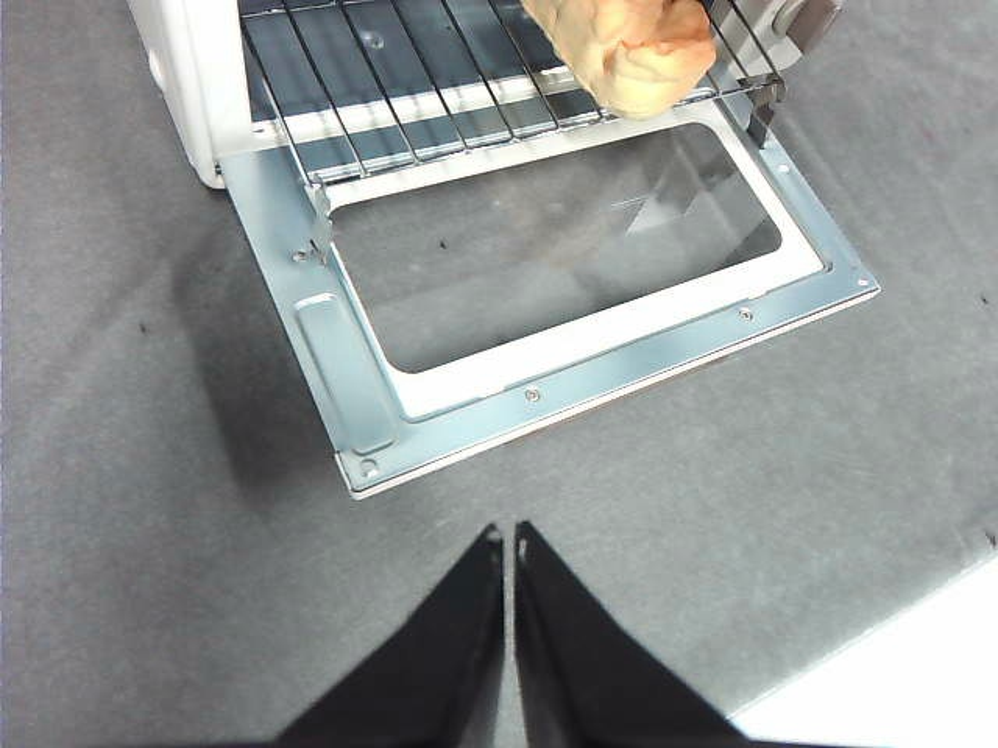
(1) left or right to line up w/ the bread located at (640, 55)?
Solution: Right
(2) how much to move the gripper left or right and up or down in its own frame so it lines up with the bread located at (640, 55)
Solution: Right by 0.054 meters, up by 0.093 meters
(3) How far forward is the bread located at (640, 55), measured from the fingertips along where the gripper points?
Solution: 0.212 meters
